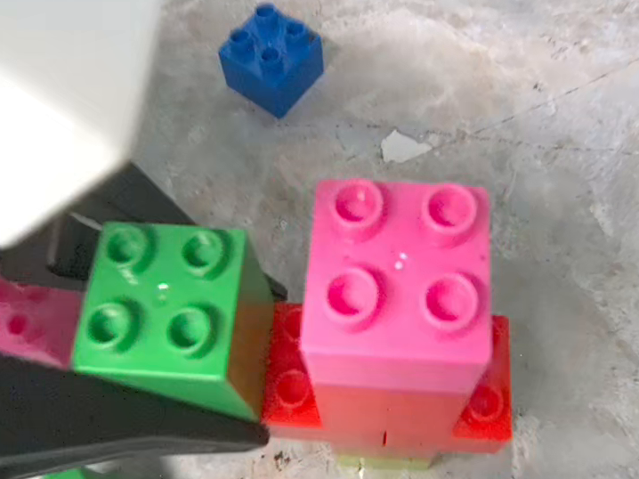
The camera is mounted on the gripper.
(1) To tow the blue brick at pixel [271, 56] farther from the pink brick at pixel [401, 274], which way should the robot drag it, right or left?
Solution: left
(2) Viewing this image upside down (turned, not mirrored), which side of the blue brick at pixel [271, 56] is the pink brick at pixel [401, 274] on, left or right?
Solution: left
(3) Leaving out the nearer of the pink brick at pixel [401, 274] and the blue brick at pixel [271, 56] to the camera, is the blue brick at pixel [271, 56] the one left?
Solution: yes
